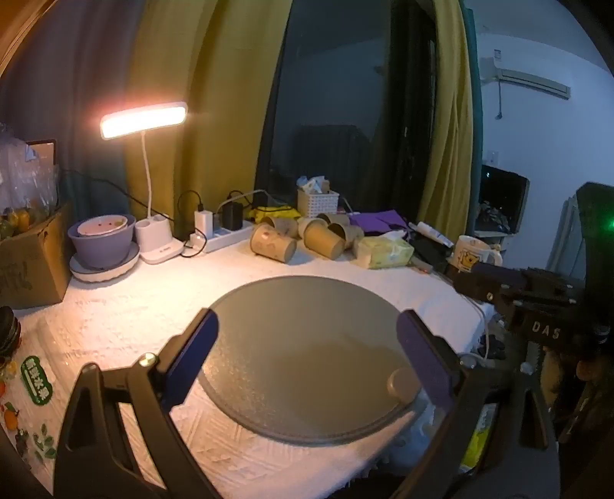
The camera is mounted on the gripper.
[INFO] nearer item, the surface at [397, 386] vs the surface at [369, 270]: The surface at [397, 386].
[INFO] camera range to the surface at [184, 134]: 44.8 centimetres.
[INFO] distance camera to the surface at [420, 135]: 104.8 centimetres.
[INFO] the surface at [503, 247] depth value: 127.3 centimetres.
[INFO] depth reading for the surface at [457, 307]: 38.5 centimetres.
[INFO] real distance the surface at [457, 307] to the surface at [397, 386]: 26.0 centimetres.
